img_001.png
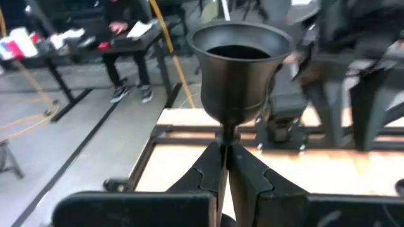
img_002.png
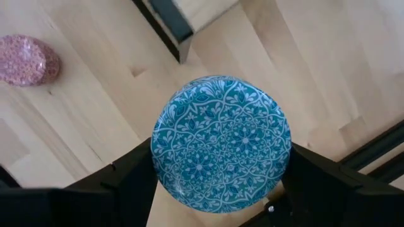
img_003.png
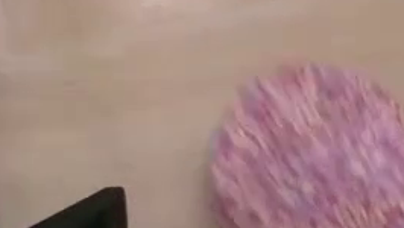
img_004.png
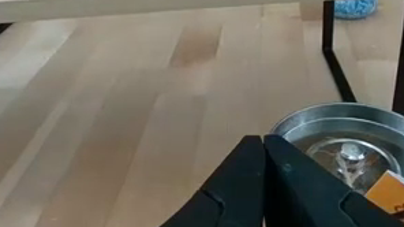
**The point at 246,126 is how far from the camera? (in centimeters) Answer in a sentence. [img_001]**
The camera is 61.5 cm from the point at 246,126.

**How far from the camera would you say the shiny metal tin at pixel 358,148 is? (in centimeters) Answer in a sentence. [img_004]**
It's 20.5 cm away.

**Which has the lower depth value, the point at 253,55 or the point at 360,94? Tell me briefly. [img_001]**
Looks like the point at 253,55.

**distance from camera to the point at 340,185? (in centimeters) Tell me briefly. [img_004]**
Maybe 7.8 cm.

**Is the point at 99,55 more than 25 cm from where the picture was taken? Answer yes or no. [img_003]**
no

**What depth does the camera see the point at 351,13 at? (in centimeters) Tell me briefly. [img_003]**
Somewhere near 19.6 cm.

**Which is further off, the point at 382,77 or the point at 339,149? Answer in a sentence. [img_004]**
That's the point at 382,77.

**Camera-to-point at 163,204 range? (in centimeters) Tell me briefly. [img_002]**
33.0 cm, roughly.

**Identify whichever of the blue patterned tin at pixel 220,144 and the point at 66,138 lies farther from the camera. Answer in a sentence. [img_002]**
I think the point at 66,138.

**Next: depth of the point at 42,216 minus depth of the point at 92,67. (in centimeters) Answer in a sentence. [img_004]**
Depth difference is -17.4 cm.

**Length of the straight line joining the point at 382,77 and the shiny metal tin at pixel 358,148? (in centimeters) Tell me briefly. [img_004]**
Around 23.4 cm, point to point.

